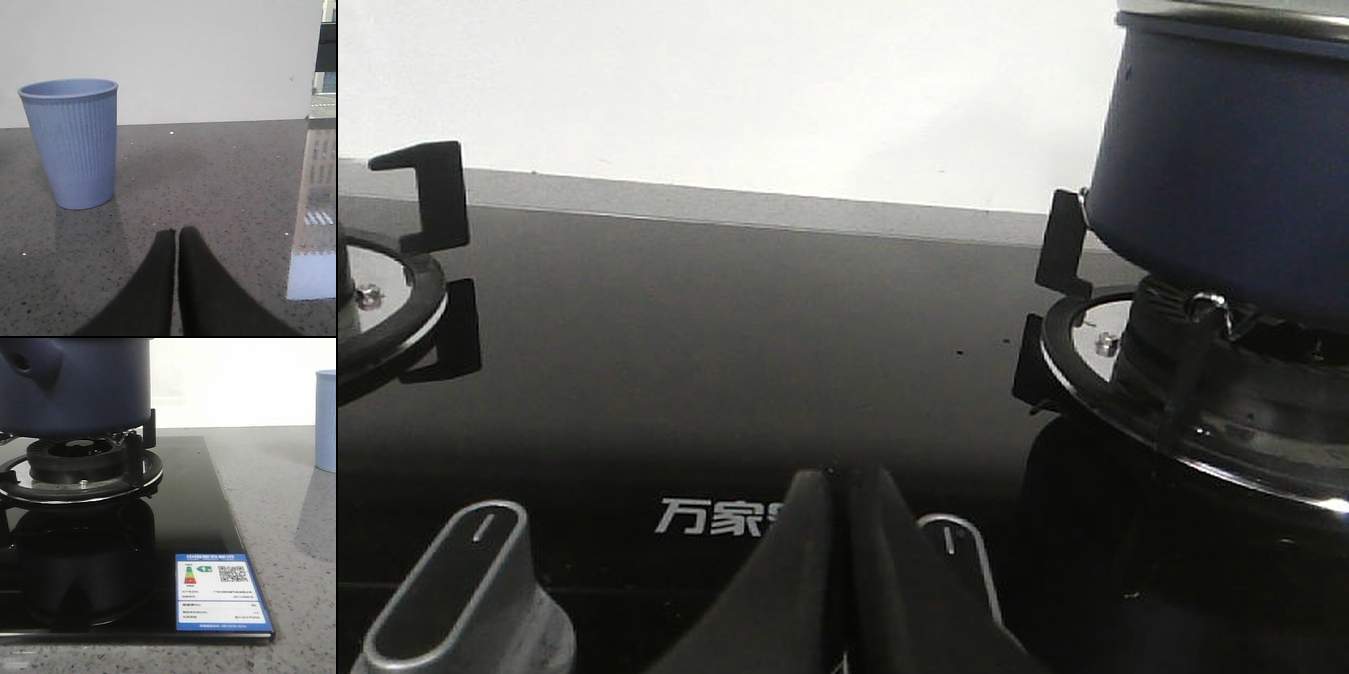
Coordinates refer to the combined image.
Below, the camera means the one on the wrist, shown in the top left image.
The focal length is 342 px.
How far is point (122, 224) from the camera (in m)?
0.293
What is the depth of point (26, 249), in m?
0.265
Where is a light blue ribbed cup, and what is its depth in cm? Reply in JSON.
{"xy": [72, 143], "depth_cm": 28.2}
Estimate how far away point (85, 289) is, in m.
0.225
